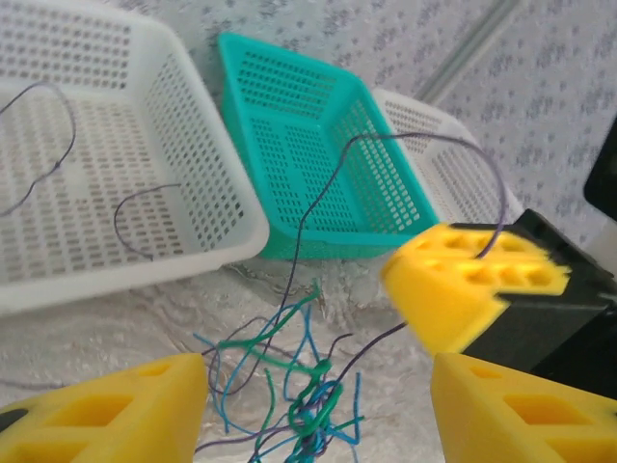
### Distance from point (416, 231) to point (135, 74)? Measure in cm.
Approx. 42.7 centimetres

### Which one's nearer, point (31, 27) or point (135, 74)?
Point (31, 27)

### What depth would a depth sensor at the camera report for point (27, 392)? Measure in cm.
Approx. 28.7 centimetres

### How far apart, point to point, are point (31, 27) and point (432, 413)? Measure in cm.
Approx. 63.1 centimetres

